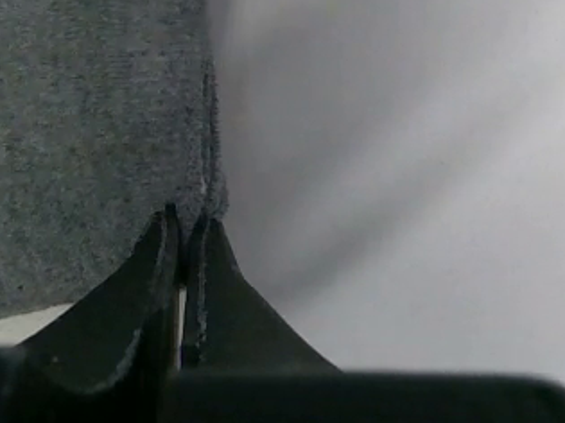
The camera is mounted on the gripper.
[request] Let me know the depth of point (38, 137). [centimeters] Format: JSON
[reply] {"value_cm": 14.6}
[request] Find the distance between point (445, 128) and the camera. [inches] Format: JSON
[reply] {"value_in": 7.0}
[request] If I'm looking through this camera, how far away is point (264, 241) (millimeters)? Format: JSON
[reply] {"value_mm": 173}
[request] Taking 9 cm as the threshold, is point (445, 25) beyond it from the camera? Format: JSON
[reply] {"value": true}
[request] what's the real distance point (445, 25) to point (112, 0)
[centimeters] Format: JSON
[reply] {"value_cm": 8.1}
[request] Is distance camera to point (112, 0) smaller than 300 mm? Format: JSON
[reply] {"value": true}
